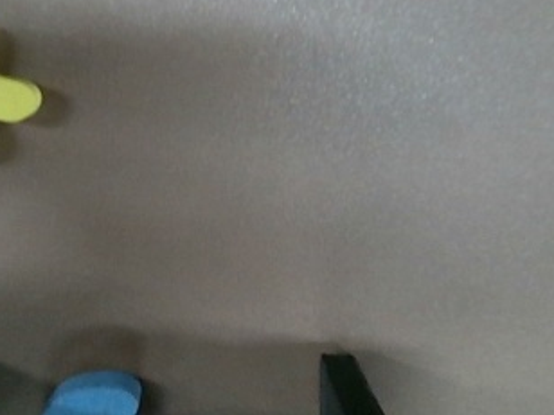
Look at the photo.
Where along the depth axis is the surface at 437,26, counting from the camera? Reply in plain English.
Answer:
I'd say 14.5cm.
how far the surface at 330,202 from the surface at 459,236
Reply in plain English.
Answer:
Roughly 2.9cm.
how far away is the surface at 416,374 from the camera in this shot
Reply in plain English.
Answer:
Looks like 15.9cm.
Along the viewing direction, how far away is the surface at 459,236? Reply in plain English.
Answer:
The surface at 459,236 sits about 15.4cm away.
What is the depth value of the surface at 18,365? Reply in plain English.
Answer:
14.6cm.
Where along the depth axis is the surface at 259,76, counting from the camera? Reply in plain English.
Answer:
14.1cm, roughly.
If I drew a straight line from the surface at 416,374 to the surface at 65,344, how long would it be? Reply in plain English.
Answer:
Estimated: 7.5cm.
